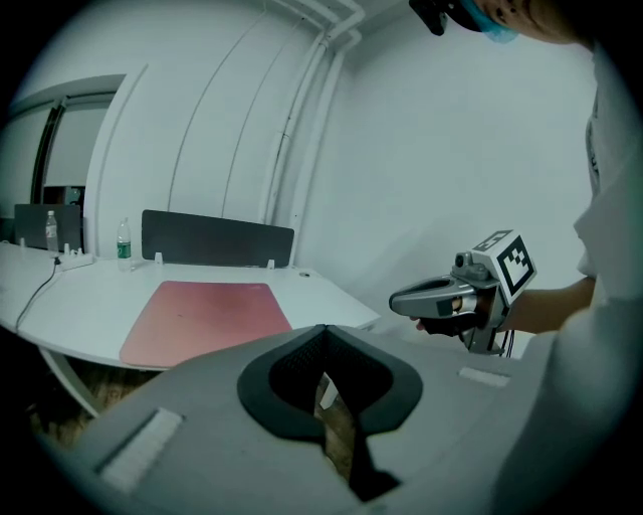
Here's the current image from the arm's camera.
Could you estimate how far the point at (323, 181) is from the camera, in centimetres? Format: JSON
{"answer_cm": 101.0}
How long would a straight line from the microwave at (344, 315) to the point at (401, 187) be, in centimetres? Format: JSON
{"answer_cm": null}
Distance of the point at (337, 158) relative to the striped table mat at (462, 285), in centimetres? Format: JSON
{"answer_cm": null}
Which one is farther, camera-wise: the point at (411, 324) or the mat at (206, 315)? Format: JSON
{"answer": "point at (411, 324)"}
